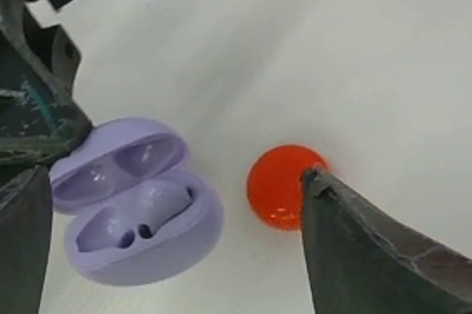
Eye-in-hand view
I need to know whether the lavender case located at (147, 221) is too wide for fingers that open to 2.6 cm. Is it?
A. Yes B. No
A
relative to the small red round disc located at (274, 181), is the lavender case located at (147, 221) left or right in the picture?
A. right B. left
B
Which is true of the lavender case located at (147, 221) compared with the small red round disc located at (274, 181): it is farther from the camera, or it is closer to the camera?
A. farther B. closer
B
